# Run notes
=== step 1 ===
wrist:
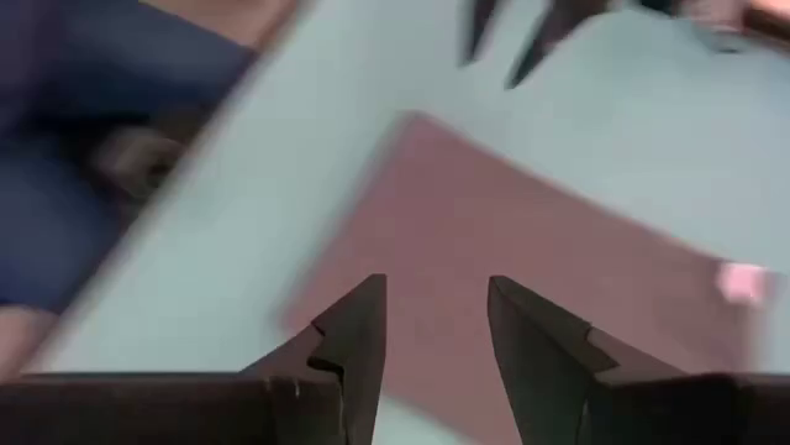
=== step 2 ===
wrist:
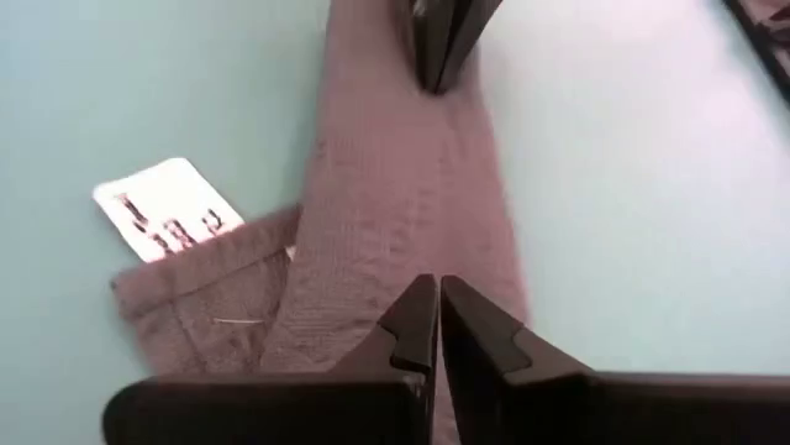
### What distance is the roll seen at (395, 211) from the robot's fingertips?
6.5 centimetres

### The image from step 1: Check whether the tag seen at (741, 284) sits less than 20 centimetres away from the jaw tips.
no

